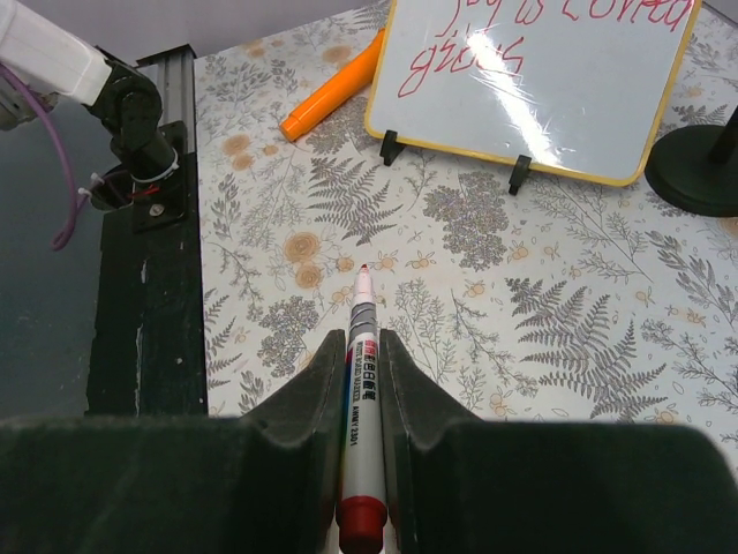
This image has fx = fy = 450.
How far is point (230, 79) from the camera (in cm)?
70.1
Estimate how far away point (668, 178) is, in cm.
43.7
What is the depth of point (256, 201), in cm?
54.2
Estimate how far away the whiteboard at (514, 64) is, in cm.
45.9
